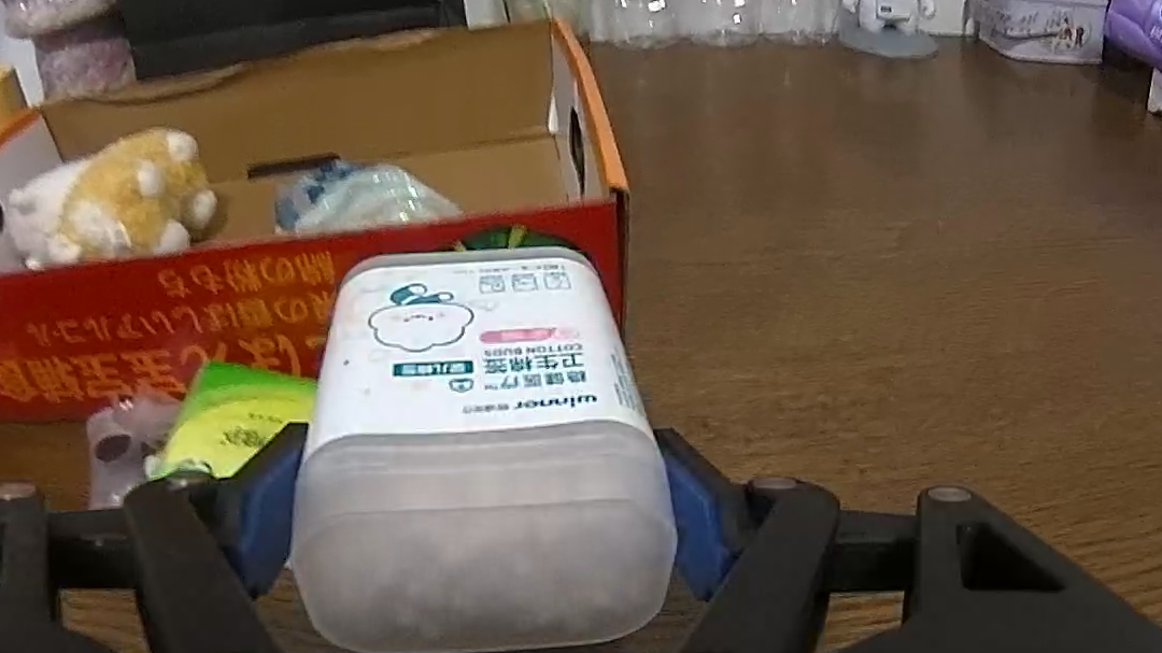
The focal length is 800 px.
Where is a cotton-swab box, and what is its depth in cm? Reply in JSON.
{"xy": [482, 446], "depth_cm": 10.6}
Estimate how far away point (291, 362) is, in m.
0.266
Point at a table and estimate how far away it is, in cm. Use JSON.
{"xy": [912, 285], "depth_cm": 29.9}
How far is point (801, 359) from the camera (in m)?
0.272
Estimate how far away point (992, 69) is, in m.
0.520
